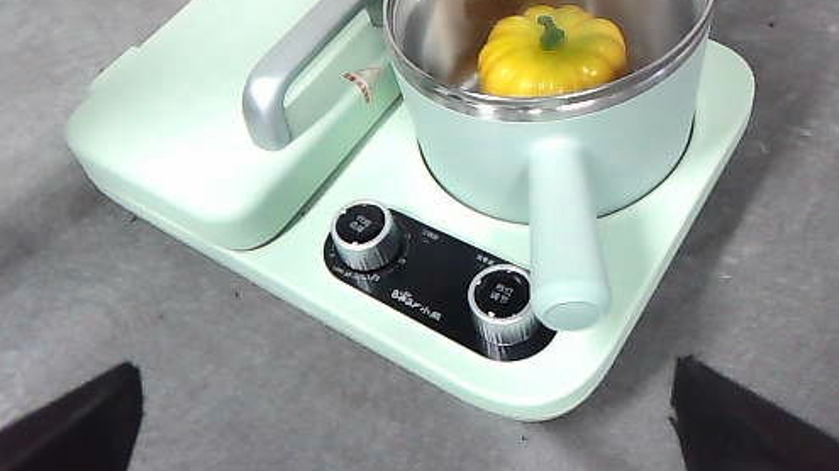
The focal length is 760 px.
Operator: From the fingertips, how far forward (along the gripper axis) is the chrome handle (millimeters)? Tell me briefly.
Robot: 300 mm forward.
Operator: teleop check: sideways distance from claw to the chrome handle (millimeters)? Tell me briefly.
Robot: Something like 68 mm left.
